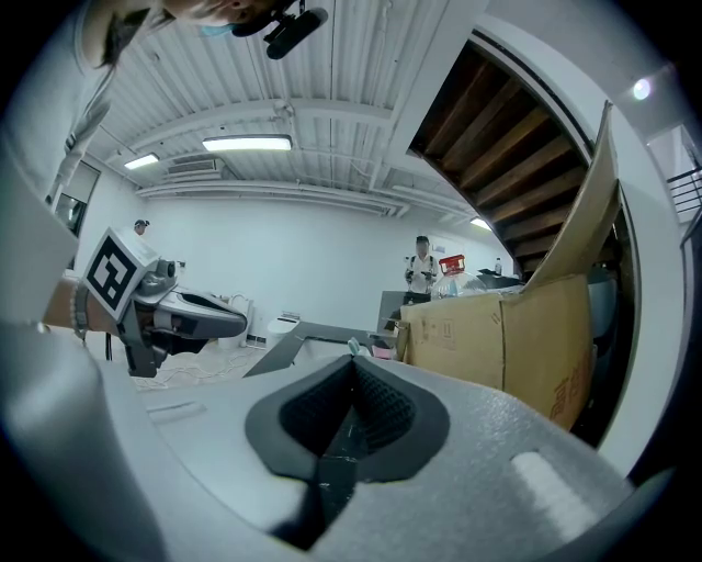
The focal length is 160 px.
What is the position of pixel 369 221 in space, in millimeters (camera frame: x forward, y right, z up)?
(2709, 285, 934)

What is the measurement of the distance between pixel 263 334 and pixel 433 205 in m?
3.381

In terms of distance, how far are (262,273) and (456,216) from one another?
3.428m

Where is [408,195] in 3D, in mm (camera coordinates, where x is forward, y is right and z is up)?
(2159, 802, 1146)

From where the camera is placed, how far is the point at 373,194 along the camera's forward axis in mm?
2509

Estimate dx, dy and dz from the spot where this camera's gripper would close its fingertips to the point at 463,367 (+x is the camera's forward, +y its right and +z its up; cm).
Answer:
(16.5, 23.0, -12.9)

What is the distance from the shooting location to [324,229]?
263.5 centimetres

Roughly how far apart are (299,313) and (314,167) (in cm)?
226.2

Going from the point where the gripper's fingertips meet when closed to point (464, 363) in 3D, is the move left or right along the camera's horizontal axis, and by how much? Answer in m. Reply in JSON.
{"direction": "right", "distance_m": 0.229}

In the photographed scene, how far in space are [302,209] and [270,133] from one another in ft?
4.134

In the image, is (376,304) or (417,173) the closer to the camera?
(417,173)

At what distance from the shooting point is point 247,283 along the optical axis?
2.460 meters

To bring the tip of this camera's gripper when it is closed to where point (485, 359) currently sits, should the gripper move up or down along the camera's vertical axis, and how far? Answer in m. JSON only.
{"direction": "down", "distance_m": 0.087}

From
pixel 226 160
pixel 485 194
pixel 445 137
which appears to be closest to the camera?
pixel 445 137

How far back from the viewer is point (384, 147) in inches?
57.68

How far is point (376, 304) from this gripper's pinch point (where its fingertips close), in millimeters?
2591

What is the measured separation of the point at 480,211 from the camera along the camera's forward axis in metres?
1.493

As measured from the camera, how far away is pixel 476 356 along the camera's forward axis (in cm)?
24.0

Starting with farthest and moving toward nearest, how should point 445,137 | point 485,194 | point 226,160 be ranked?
point 226,160, point 485,194, point 445,137

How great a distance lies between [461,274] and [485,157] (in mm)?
1409

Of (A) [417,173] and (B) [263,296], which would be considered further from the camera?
(B) [263,296]

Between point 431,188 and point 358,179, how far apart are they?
112.5 centimetres

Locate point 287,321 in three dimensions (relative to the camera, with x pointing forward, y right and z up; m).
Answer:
(2.342, -0.960, -0.667)

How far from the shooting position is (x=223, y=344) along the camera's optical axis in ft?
6.165

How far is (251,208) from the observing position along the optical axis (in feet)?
8.320

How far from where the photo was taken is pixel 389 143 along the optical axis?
140.5cm
